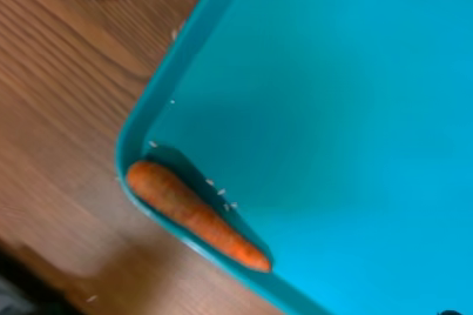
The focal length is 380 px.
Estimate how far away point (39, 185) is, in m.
0.30
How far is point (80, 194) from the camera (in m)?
0.30
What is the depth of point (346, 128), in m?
0.26
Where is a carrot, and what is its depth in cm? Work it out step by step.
Location: (154, 183)
Endpoints: (131, 166), (269, 269)
Apparent span = sqrt((269 - 131)**2 + (269 - 166)**2) = 172 px
True span ~ 12.7 cm
Depth = focal length * true span / apparent span = 380 * 12.7 / 172 = 28.1 cm
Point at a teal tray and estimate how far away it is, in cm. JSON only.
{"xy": [394, 108], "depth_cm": 25.6}
